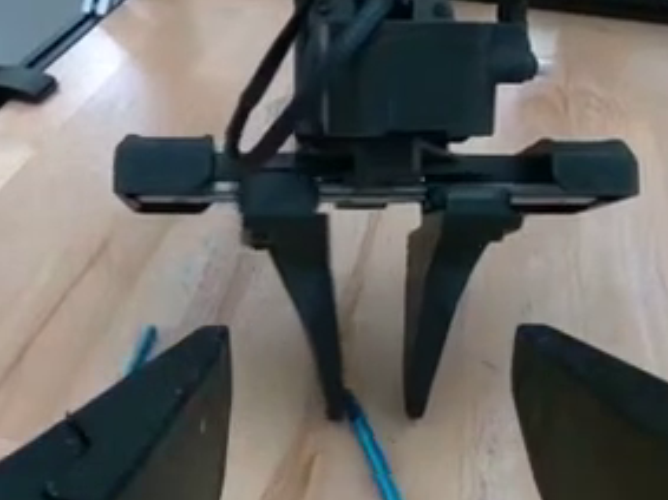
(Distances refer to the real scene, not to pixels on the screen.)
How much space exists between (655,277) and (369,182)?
0.175 metres

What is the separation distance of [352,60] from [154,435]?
169 millimetres

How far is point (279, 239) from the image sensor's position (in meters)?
0.249

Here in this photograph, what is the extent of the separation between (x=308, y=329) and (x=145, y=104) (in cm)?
24.1

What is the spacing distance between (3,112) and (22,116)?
0.014 metres

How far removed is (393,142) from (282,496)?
0.120 metres

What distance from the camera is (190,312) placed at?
316 mm

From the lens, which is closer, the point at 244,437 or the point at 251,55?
the point at 244,437

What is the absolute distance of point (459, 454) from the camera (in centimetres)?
27.0

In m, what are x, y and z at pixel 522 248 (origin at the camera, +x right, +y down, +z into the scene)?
(0.088, -0.001, 0.362)

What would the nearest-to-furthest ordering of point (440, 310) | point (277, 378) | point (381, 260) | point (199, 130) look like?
point (440, 310) < point (277, 378) < point (381, 260) < point (199, 130)

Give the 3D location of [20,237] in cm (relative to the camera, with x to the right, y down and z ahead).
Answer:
(-14.7, -0.6, 34.8)

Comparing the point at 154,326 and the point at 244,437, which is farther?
the point at 154,326

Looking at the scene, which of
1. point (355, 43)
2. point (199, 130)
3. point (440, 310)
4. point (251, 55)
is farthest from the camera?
point (251, 55)

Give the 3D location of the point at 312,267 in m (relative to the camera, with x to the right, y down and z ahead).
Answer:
(-0.008, 0.006, 0.256)

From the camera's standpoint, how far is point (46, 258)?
0.337 metres

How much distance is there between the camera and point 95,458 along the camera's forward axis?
0.066 meters

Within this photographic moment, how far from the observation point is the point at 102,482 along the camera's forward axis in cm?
6.1

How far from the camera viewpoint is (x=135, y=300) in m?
0.319

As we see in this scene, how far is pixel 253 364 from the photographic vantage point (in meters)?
0.296

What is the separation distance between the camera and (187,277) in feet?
1.090

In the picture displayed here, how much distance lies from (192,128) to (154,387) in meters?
0.365

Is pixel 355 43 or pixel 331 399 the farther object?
pixel 331 399
